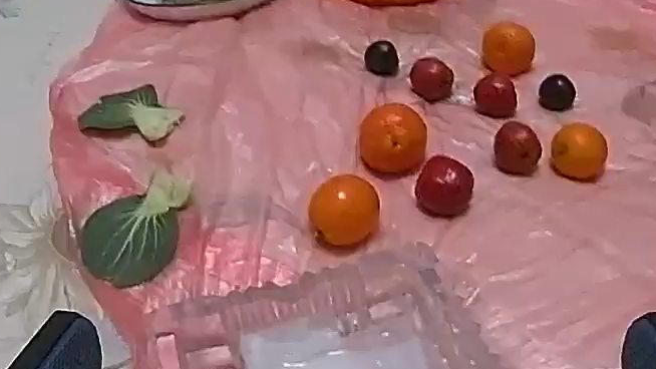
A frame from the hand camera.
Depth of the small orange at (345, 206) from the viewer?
339 millimetres.
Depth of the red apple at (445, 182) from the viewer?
356 millimetres.
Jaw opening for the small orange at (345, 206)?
39 millimetres.
